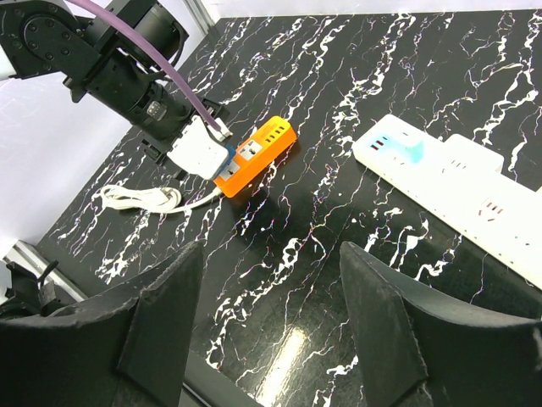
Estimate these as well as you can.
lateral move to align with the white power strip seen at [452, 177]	19 cm right
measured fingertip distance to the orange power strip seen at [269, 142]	42 cm
